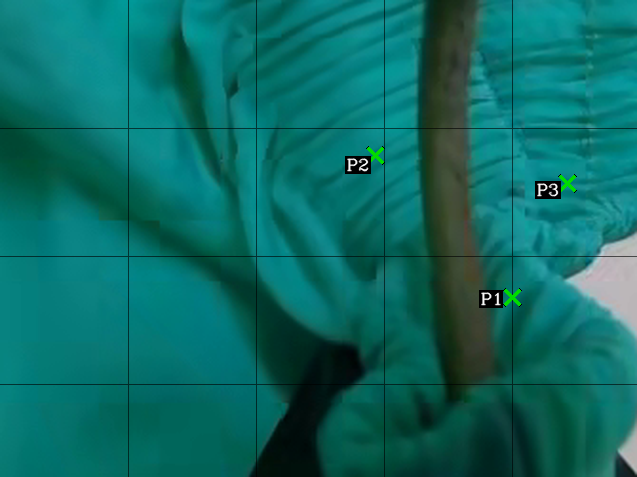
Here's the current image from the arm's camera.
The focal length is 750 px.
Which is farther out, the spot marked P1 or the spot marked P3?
the spot marked P3
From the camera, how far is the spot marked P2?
approx. 83 mm
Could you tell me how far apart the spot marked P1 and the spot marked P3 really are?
approx. 37 mm
